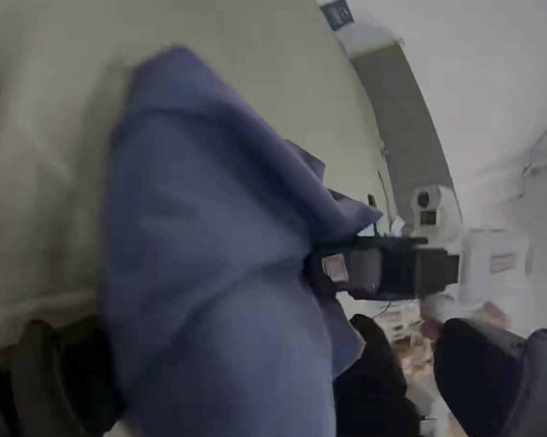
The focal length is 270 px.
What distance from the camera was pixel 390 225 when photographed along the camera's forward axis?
3.095ft

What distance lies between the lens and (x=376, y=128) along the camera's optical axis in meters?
1.11

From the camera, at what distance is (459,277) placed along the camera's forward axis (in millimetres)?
188

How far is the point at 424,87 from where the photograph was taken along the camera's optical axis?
63.75 inches

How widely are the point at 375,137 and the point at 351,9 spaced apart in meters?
0.68

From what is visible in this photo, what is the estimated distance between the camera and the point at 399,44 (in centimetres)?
111.8

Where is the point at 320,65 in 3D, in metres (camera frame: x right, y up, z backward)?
(0.092, 0.306, -0.475)

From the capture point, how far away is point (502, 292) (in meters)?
0.18

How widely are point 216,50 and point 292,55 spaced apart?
0.20 meters

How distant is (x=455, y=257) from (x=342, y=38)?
1430mm

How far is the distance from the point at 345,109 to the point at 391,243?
1.665 feet

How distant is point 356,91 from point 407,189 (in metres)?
0.46

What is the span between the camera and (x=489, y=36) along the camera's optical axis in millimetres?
1036

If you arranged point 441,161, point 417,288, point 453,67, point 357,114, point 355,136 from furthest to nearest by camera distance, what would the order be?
point 453,67, point 441,161, point 357,114, point 355,136, point 417,288

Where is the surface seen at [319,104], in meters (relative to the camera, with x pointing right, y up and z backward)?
(0.070, 0.179, -0.391)

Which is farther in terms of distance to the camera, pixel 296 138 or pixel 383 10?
pixel 383 10

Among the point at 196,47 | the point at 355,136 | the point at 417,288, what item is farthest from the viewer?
the point at 355,136

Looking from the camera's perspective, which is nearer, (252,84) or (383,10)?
(252,84)

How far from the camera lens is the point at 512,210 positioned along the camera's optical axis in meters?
3.31

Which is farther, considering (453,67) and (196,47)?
(453,67)

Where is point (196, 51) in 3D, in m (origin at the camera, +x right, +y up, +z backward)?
(-0.052, 0.105, -0.146)

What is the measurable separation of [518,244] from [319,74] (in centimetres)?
41.9

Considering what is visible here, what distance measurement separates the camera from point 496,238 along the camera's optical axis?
0.599 ft
